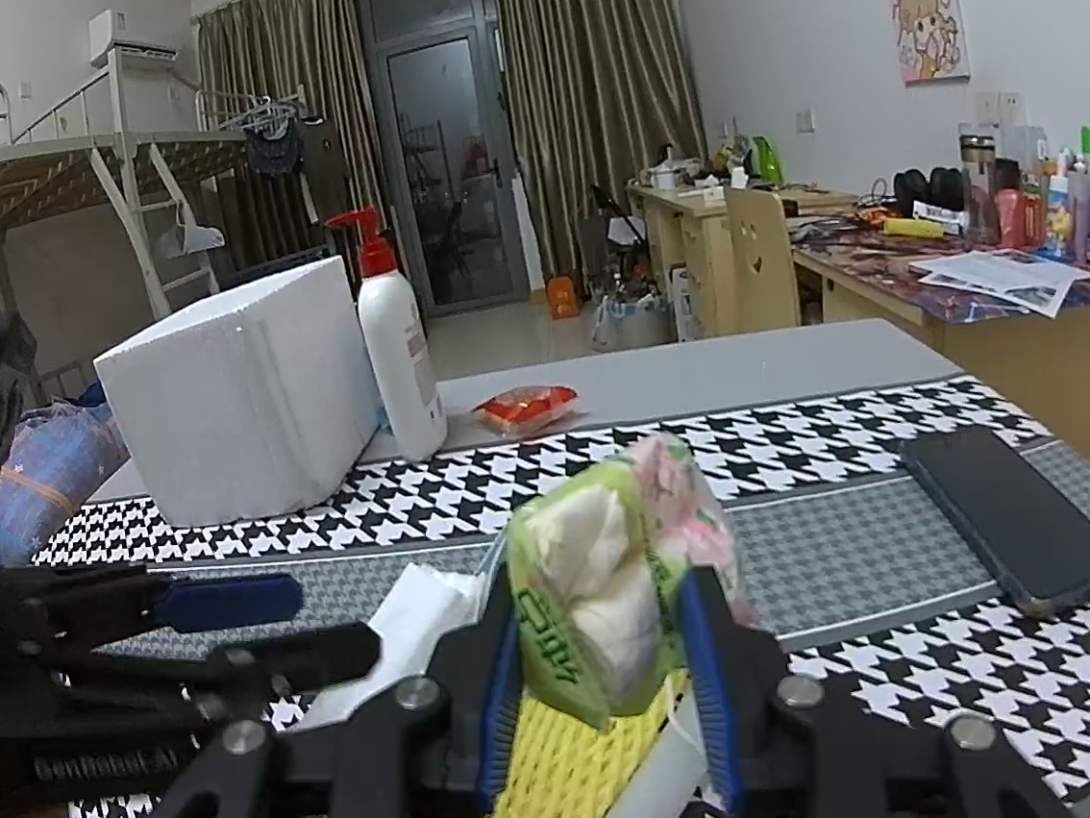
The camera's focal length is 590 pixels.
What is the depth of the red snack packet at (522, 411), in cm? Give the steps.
Real size: about 7.8 cm
Opposite edges: (484, 425), (576, 392)
Apparent size = sqrt((576 - 484)^2 + (425 - 392)^2) = 98 px
Depth = focal length * real size / apparent size = 590 * 7.8 / 98 = 47.0 cm
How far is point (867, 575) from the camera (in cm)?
26.6
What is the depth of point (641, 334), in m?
2.61
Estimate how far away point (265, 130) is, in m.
2.37
